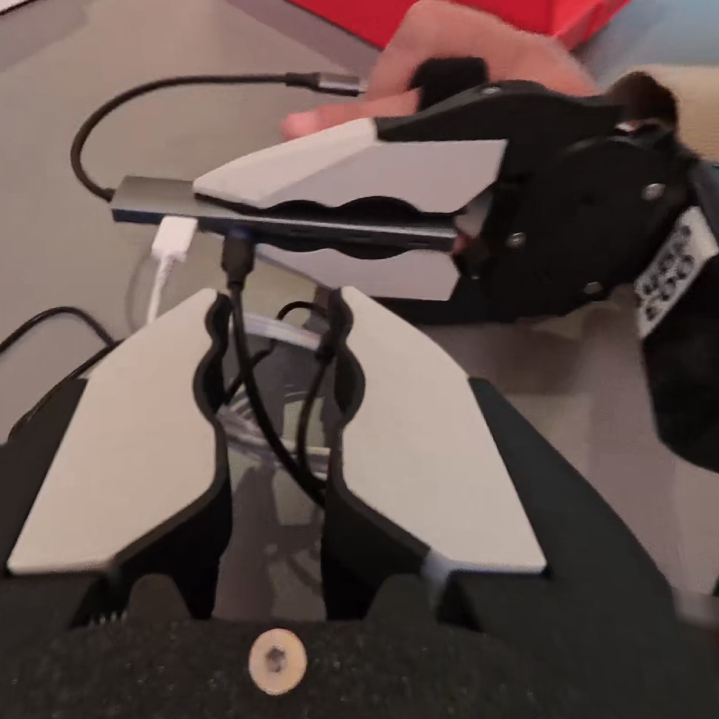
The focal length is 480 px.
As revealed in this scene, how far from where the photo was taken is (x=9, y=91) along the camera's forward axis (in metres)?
0.266

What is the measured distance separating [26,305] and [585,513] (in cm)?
24.2

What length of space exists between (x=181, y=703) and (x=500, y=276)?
0.171 m

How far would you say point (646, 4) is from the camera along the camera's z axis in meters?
0.379

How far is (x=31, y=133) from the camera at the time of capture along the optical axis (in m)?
0.255

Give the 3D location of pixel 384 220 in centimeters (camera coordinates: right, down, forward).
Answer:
(0.7, -5.0, 16.7)

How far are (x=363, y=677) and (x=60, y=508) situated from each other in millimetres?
46

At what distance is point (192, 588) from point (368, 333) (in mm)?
129

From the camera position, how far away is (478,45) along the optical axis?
6.62 inches

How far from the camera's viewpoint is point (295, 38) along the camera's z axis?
32.1cm

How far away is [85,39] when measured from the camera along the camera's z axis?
296mm

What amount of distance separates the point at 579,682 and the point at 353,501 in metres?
0.031

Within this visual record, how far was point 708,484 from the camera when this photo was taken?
22.3cm

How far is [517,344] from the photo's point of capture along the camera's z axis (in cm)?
23.9

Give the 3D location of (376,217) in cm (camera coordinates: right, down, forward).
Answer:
(0.4, -5.0, 16.7)

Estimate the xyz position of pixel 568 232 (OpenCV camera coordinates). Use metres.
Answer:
(0.070, -0.045, 0.177)

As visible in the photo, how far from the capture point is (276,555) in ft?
0.604
